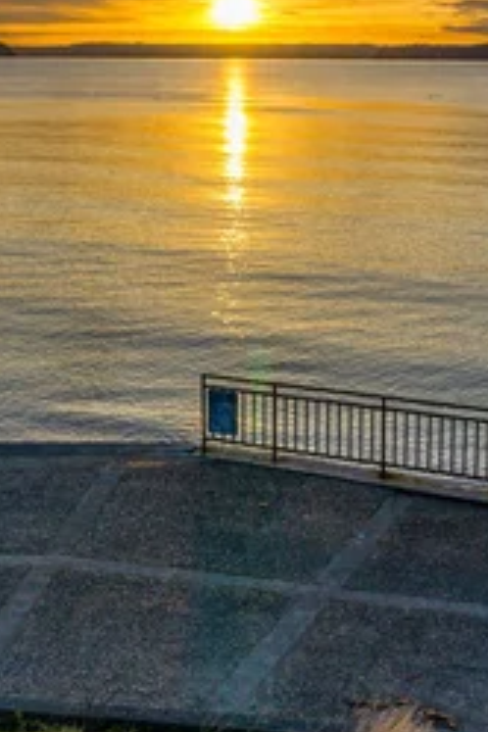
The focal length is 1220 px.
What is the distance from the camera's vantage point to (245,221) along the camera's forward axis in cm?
6413

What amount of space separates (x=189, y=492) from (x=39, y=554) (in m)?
2.82

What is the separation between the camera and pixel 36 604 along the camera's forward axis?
14218 mm

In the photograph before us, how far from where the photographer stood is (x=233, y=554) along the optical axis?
1556cm

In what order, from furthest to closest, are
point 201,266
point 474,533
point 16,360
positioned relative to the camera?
point 201,266, point 16,360, point 474,533

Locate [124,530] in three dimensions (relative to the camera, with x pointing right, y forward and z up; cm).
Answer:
(-155, 1637, -211)

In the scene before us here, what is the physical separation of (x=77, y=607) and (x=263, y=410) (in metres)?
16.5

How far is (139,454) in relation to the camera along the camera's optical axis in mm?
19569

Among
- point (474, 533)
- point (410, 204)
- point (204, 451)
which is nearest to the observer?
point (474, 533)

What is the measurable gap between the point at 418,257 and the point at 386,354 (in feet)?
55.1

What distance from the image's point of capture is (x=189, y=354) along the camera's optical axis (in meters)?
37.5

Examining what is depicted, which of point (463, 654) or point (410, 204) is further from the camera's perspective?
point (410, 204)

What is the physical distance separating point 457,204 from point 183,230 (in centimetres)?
1818

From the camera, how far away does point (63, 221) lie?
63.2m

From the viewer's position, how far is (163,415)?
31.9 metres

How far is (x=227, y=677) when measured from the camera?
1249cm

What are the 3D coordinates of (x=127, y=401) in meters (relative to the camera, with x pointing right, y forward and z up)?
(-3.12, 33.27, -0.90)

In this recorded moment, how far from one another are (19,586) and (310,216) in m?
52.8

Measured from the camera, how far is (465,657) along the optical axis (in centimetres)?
1297

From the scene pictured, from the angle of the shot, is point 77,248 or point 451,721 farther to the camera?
point 77,248

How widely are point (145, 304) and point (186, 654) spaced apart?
31555mm

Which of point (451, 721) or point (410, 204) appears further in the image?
point (410, 204)

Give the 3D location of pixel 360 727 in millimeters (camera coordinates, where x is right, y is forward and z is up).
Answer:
(998, 10947, -3055)
